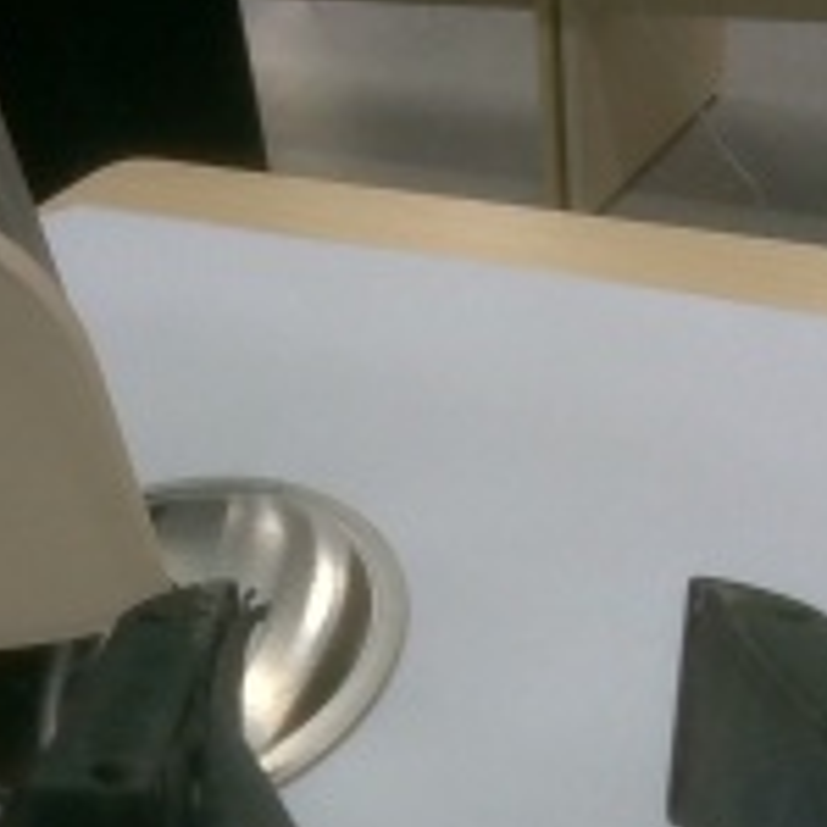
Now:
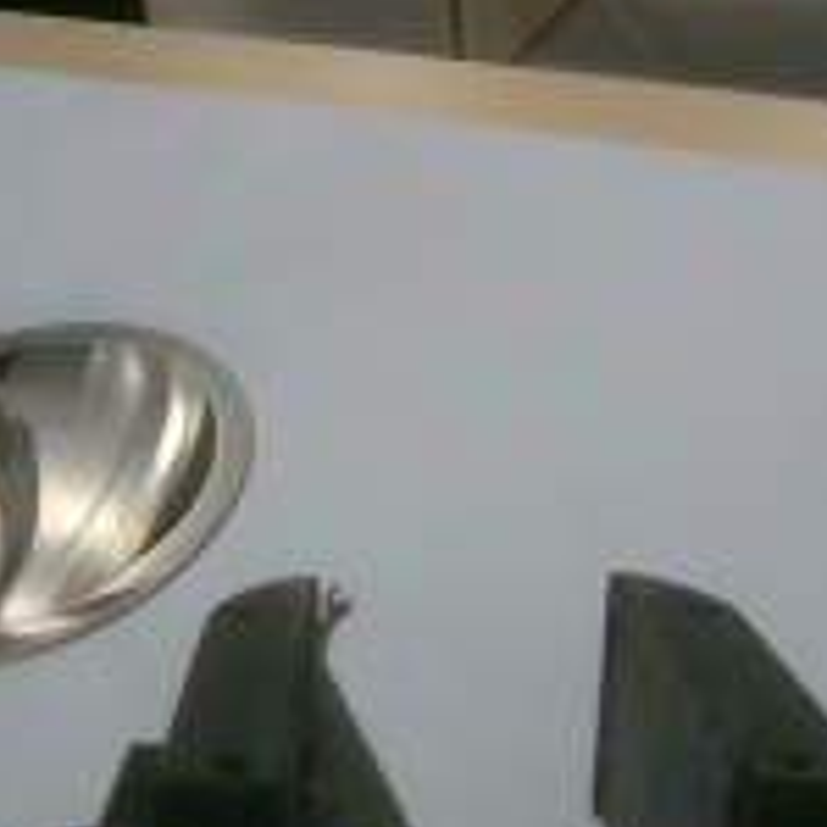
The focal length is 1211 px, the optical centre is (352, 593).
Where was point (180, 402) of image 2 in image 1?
[327, 563]
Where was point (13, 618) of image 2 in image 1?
hidden
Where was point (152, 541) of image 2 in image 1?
[306, 713]
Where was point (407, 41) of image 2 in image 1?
[512, 174]
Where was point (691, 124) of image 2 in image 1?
out of view
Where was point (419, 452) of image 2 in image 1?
[575, 626]
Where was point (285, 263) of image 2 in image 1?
[431, 422]
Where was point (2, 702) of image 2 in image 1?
out of view
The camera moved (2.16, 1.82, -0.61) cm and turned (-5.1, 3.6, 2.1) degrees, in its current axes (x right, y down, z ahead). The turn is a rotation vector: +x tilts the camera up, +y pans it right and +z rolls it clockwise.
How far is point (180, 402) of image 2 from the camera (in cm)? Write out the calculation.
In image 1: (327, 563)
Lens distortion: small
With the camera's turn undone = (327, 563) rotated by (5.1, -3.6, -2.1) degrees = (247, 457)
Disparity in x = 247 - 180 = 67 px
Pixels from centre = 247 - 352 = -105 px
Depth = (focal length · move right - pixels from centre · move ahead) / disparity = (1211 · 2.16 - (-105) · (-0.61)) / 67 = (2615.76 - 64.05) / 67 = 2551.71 / 67 = 38.1 cm
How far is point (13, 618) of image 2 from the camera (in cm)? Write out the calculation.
In image 1: hidden, so can't triangulate
Depth by eye ≈ 32.1 cm
